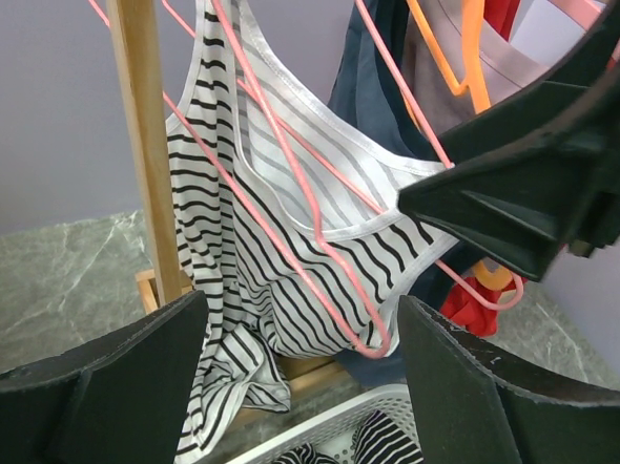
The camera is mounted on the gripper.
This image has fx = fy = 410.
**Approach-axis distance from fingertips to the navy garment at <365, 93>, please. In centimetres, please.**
27 centimetres

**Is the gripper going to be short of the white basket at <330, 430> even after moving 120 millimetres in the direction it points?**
no

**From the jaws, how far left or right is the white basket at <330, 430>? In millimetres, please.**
20 millimetres right

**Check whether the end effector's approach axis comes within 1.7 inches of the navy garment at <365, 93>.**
no

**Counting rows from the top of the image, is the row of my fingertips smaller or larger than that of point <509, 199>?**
larger

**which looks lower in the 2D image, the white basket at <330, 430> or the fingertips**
the white basket at <330, 430>

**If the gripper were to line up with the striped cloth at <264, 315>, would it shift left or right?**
left

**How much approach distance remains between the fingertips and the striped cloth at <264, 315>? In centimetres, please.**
18 centimetres

